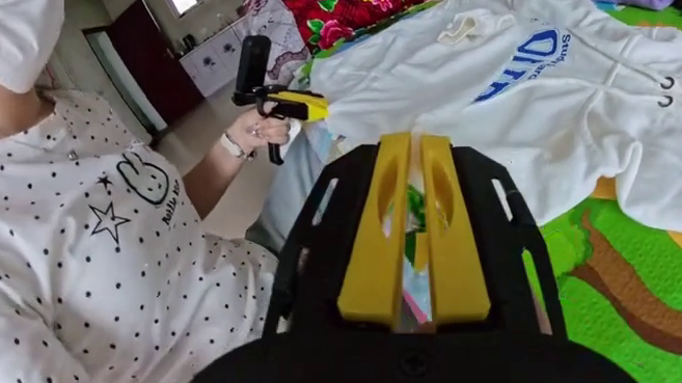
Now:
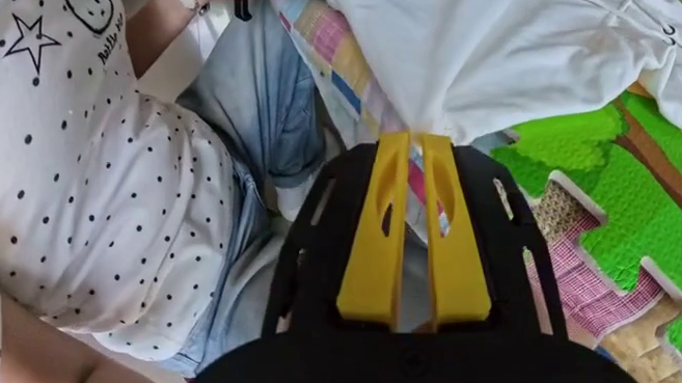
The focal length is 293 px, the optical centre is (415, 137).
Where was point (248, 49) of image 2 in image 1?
[298, 183]
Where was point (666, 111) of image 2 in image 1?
[636, 218]
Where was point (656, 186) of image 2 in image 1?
[615, 317]
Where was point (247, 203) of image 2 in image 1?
hidden
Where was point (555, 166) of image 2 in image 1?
hidden
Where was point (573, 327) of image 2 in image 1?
out of view
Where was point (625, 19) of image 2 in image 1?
[612, 93]
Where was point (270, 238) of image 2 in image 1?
hidden
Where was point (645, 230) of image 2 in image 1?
hidden
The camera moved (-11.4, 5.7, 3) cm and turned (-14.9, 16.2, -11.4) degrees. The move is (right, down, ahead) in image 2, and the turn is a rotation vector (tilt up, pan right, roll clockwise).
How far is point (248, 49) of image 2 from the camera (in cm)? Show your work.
Same point in image 1: (298, 183)
Lens distortion: too large to triangulate
Depth by eye ≈ 51.3 cm
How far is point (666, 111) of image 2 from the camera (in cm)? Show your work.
Same point in image 1: (636, 218)
Lens distortion: too large to triangulate
Depth by eye ≈ 19.5 cm
